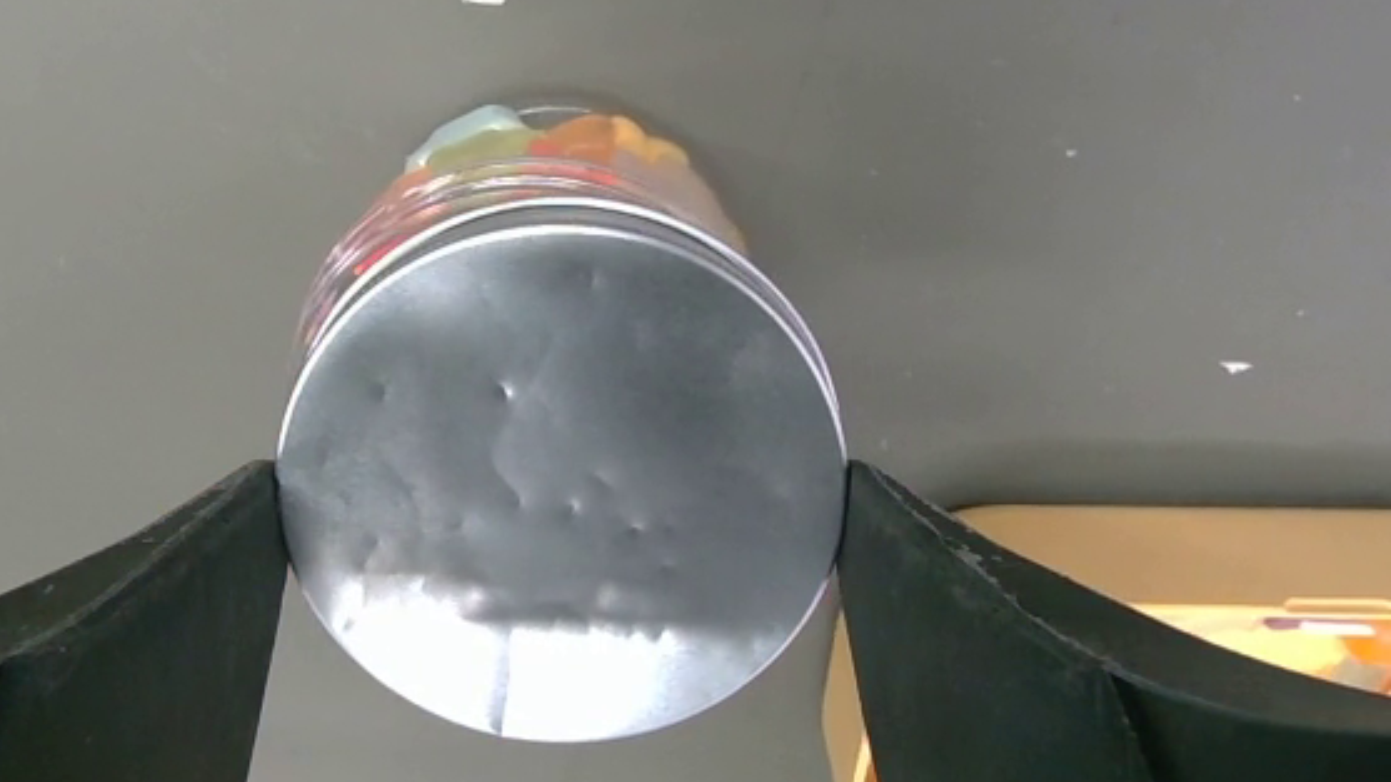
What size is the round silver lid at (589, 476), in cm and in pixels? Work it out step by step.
Actual size ≈ 7.8 cm
Edge pixels: (281, 484), (843, 470)
Size in the image = sqrt((843 - 281)^2 + (484 - 470)^2) = 562 px
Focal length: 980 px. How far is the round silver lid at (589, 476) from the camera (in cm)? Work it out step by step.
Distance = focal length * actual size / size in the image = 980 * 7.8 / 562 = 13.6 cm
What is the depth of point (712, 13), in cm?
18.8
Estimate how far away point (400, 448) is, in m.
0.134
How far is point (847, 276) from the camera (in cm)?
21.2
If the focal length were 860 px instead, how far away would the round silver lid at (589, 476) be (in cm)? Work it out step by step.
Distance = focal length * actual size / size in the image = 860 * 7.8 / 562 = 11.9 cm
